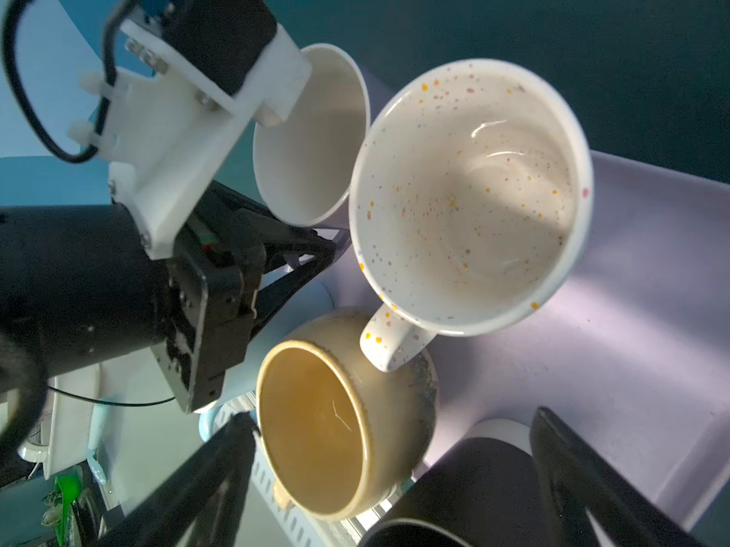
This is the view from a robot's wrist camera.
From where the camera stands, is the spot at pixel (435, 71) or the spot at pixel (426, 27) closer? Answer: the spot at pixel (435, 71)
For this image, is the camera closer to the spot at pixel (581, 472) or not, when compared with the spot at pixel (400, 362)? Answer: yes
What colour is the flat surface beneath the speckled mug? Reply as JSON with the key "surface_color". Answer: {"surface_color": "pale purple"}
Would the cream-white speckled mug near (466, 189) be more than 40 cm from the camera in this shot? Answer: no
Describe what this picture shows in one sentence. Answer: A close view from a robot's gripper shows several mugs, including a white one with orange and brown speckles, on and around a pale purple surface, with another black and white robot arm reaching in from the left.
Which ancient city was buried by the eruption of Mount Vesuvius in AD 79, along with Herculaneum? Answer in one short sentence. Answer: The city of Pompeii was buried by the eruption.
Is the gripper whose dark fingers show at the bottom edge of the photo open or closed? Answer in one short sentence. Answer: The gripper is open, with its two fingers spread apart.
